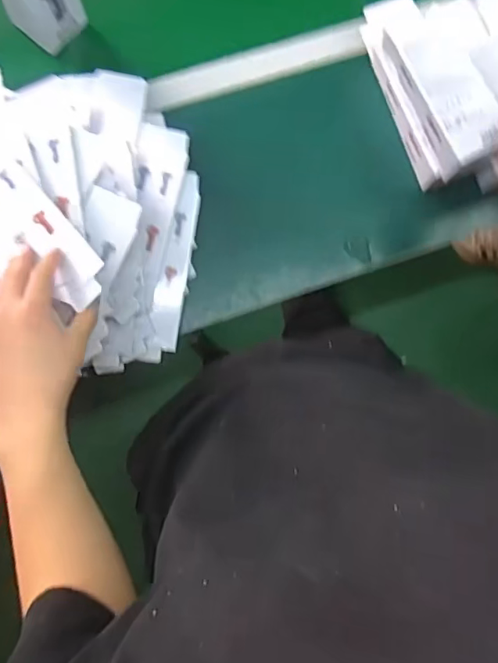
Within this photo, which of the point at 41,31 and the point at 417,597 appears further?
the point at 41,31

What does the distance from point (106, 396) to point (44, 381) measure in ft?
2.941

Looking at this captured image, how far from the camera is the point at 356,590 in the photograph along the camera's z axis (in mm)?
242

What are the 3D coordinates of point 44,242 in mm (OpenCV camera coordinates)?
(-202, -89, 534)

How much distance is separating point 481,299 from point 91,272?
1262mm

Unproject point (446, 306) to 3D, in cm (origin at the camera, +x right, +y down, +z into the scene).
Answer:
(56.2, -7.3, 154.5)

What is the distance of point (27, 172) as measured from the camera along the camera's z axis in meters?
0.565

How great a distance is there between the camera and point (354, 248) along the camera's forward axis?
29.36 inches

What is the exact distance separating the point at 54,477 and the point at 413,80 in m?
0.554

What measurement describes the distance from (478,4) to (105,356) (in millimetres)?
671

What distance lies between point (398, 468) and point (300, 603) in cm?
10.2

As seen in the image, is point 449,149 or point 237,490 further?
point 449,149

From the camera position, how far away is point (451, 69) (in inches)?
23.15

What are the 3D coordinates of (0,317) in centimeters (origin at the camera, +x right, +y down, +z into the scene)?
(-21.5, -1.3, 47.2)

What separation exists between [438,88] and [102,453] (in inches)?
42.86

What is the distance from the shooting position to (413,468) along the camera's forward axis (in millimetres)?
306

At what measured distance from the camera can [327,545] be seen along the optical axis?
0.277m

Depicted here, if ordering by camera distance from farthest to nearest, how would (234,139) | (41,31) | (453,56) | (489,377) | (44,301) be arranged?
(489,377), (234,139), (41,31), (453,56), (44,301)

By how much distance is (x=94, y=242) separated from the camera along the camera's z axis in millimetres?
594

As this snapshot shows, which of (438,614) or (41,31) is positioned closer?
(438,614)

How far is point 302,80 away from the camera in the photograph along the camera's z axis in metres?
0.832

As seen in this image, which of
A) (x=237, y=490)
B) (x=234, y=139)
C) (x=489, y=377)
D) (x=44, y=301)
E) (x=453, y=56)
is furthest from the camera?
(x=489, y=377)

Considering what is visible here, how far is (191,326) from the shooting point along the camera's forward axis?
0.725 meters
